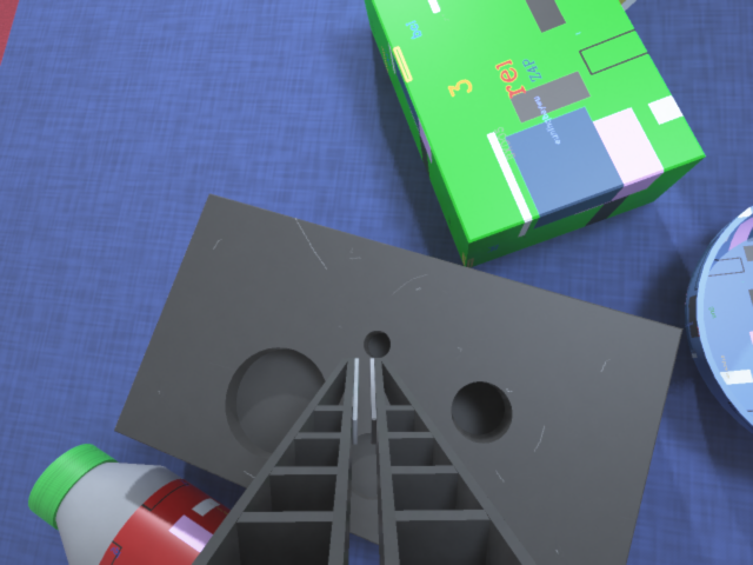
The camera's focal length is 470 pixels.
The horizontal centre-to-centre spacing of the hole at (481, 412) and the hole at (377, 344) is 0.04 m.
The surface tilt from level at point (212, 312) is 0°.
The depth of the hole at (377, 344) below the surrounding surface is 0.01 m.
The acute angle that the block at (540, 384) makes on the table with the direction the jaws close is 19°.
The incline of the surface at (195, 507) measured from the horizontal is 74°.
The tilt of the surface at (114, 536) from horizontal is 17°.
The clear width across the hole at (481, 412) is 0.02 m.
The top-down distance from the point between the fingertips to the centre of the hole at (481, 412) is 0.03 m.
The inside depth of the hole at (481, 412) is 0.02 m.
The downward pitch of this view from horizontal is 76°.
